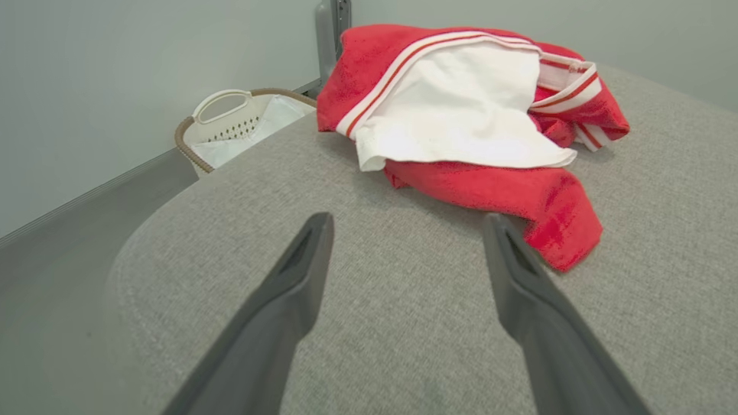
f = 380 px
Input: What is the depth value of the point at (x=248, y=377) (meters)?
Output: ~0.064 m
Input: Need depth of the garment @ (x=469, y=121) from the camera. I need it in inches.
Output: ~8.2 in
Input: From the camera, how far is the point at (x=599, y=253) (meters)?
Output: ~0.194 m
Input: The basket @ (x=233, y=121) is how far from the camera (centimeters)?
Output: ~72.7 cm
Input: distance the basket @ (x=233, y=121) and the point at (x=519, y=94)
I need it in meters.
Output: ~0.614 m
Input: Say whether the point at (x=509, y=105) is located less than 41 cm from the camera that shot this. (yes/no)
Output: yes
